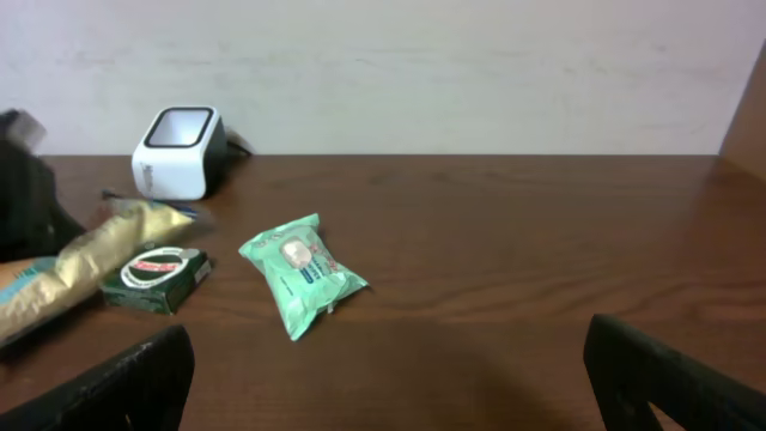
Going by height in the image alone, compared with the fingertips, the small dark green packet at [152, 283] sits higher.
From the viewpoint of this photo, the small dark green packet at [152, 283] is 31.8 cm away.
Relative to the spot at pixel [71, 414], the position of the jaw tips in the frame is higher.
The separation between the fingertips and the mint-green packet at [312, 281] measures 22.7 cm.
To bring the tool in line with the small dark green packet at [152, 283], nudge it left.
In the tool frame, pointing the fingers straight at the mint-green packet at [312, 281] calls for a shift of 5.5 cm to the left and 10.9 cm down.
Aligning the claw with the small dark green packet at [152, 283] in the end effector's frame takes 18.9 cm to the left and 11.3 cm down.
